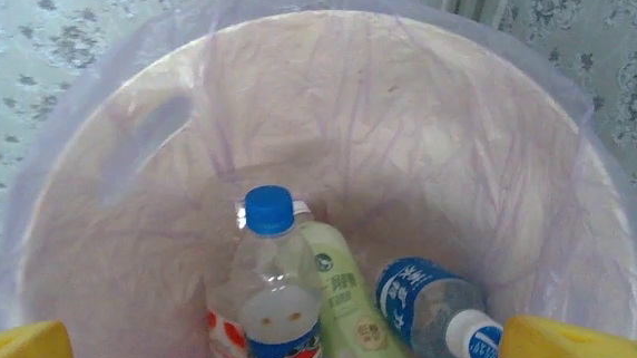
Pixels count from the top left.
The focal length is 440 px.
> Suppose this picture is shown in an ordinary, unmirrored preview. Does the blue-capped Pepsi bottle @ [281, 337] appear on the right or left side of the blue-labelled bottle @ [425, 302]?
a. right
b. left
b
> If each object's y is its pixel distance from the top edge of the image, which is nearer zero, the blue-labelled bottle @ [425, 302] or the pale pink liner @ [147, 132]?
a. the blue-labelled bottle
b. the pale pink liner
b
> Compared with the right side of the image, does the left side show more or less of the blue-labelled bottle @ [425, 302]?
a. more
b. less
b
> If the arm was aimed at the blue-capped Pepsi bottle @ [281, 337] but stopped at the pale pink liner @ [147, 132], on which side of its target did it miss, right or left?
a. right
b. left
b
